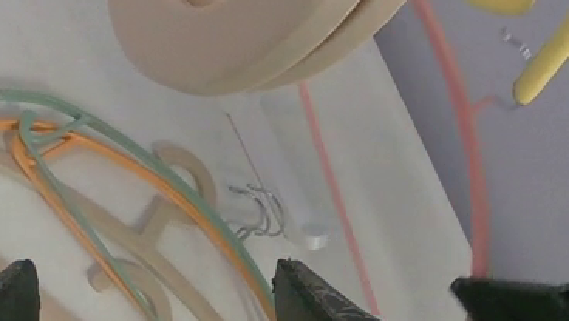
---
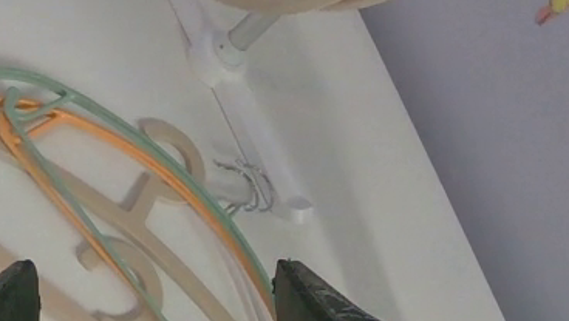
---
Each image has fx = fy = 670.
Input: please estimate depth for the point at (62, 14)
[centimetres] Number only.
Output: 58.1
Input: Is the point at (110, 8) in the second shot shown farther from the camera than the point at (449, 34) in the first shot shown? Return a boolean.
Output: False
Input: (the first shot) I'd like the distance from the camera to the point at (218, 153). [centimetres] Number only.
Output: 65.0
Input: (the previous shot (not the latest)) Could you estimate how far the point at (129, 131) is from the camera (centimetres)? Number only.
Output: 58.3
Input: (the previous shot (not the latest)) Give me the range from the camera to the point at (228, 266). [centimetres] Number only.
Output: 59.2
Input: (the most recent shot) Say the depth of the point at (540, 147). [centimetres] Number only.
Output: 88.6
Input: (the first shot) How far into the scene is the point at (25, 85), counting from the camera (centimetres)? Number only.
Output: 52.6
